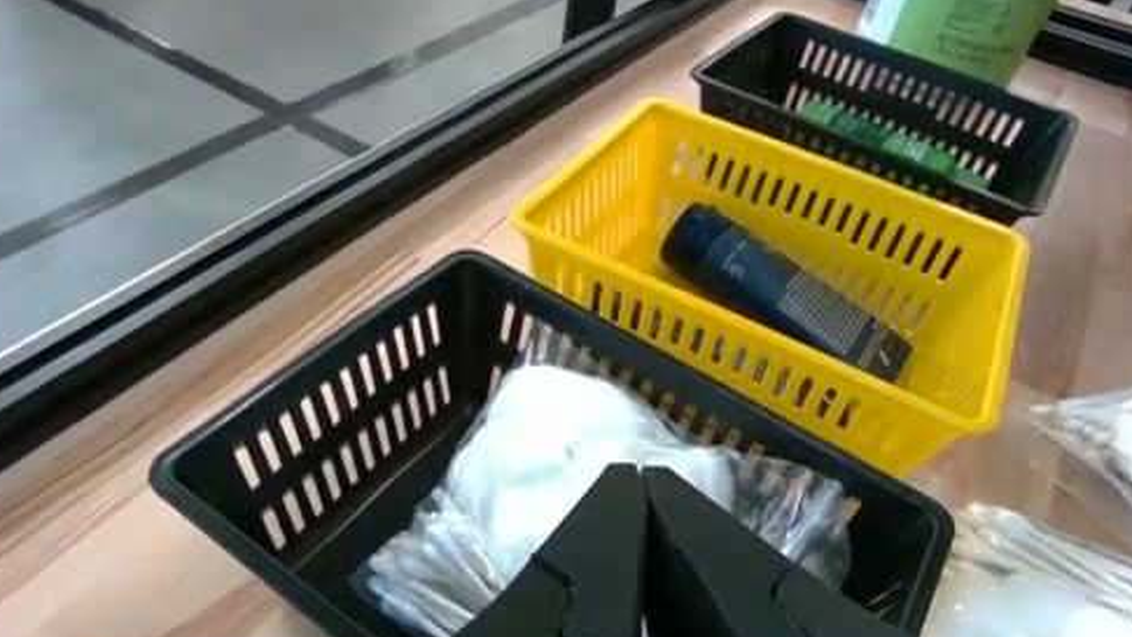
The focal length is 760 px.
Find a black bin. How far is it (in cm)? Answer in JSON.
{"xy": [799, 61], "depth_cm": 40.3}
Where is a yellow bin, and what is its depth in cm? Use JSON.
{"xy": [927, 262], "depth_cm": 28.5}
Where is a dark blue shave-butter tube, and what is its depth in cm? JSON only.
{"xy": [752, 281], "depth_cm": 28.9}
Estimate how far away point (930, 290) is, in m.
0.289
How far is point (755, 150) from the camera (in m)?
0.296
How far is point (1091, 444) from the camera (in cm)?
26.5
